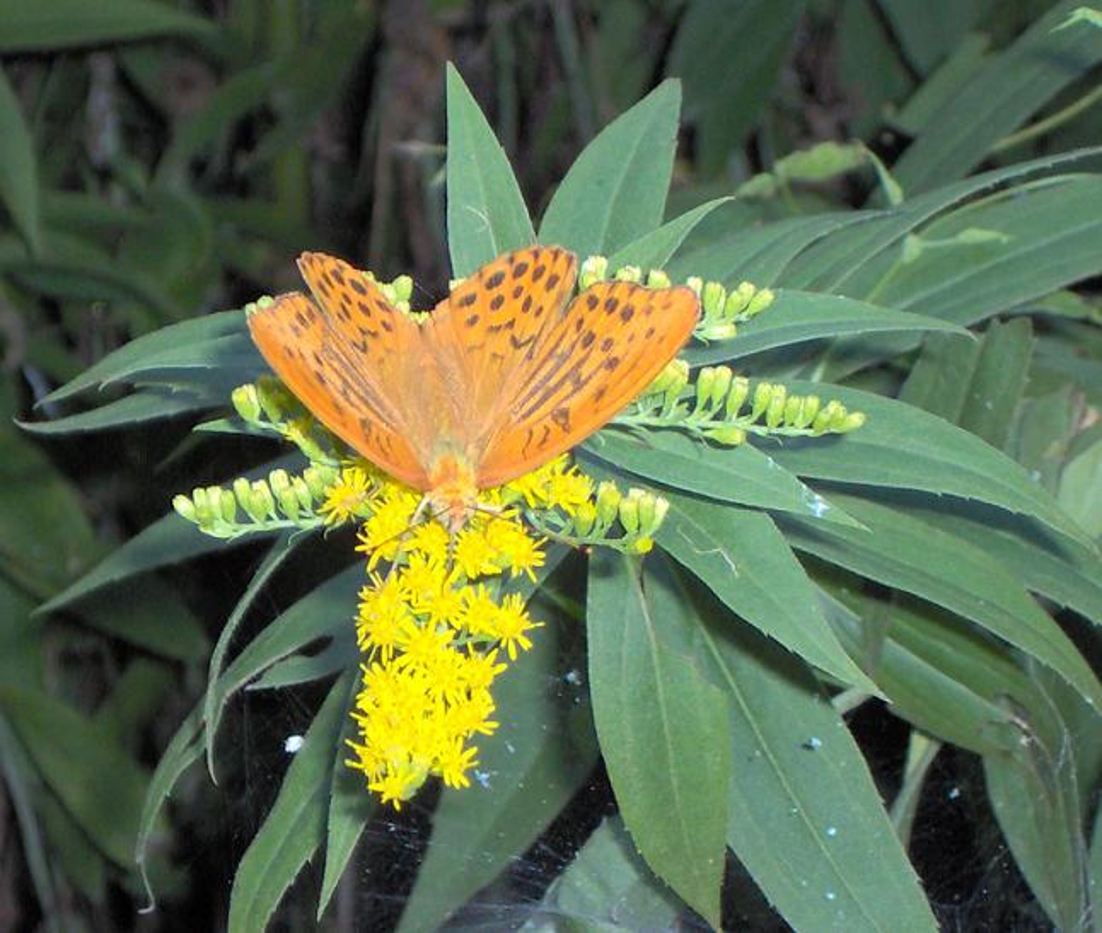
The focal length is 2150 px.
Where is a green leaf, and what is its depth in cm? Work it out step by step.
Position in the image: (811, 324)
Edge pixels: (684, 355), (964, 331)
Size in the image = √((964 - 684)² + (355 - 331)²) = 281 px
True size ≈ 3.7 cm
Depth = focal length · true size / size in the image = 2150 · 3.7 / 281 = 28.3 cm
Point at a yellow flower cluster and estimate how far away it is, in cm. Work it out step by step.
Position in the image: (440, 618)
Edge pixels: (396, 805), (485, 492)
Size in the image = √((485 - 396)² + (805 - 492)²) = 325 px
True size ≈ 4.2 cm
Depth = focal length · true size / size in the image = 2150 · 4.2 / 325 = 27.8 cm
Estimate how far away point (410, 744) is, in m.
0.266
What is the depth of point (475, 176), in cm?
29.8
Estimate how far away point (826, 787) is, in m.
0.290
